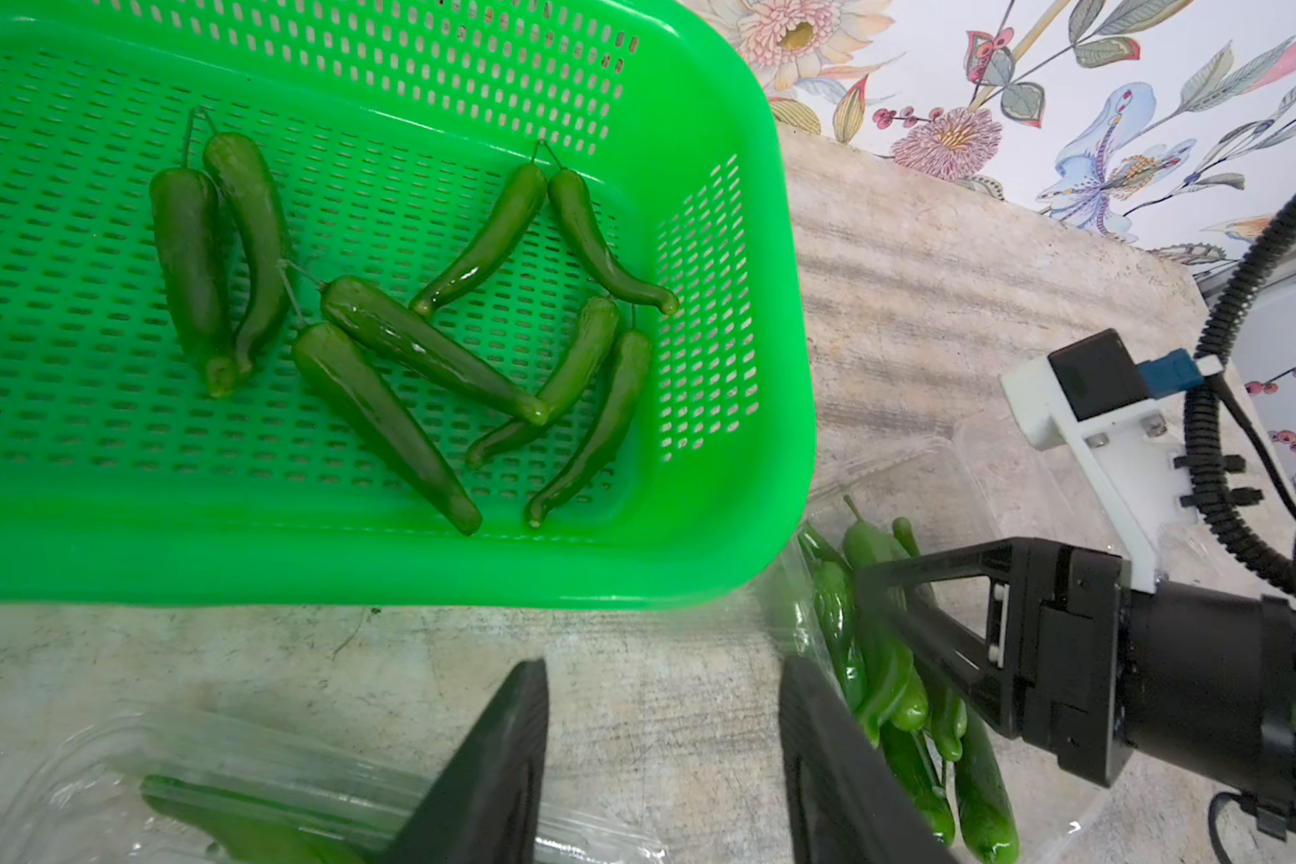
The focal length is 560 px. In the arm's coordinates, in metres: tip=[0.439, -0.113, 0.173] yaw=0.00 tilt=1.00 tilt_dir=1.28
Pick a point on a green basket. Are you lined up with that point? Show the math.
Green basket: at (383, 33)
Going straight down, the gripper lands at: (511, 687)
Error right in the image ≈ -0.098 m
Error up in the image ≈ 0.256 m
Image right, in the arm's axes = (cos(yaw), sin(yaw)) = (cos(0.00), sin(0.00)) = (1.000, 0.000)
Image up, in the arm's axes = (-sin(yaw), cos(yaw)) = (0.000, 1.000)
Move = error right * image right + error up * image up = -0.098 * (1.000, 0.000) + 0.256 * (0.000, 1.000) = (-0.098, 0.256) m
Target = tip + move = (0.439, -0.113) + (-0.098, 0.256) = (0.341, 0.143) m
Length of the move = sqrt((-0.098)^2 + 0.256^2) = 0.274 m
Lined up (within 0.02 m)? 0.274 >= 0.02, so no
